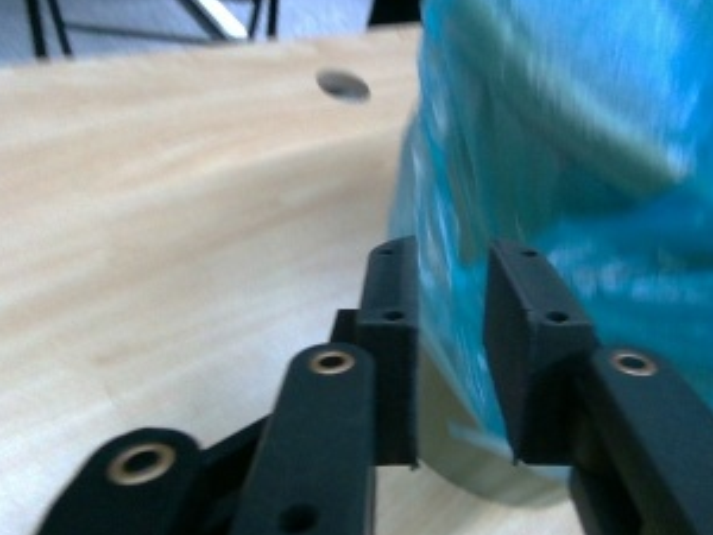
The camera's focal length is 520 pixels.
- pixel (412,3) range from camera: 144 centimeters
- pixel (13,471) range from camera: 22 centimeters
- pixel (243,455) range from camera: 7 centimeters
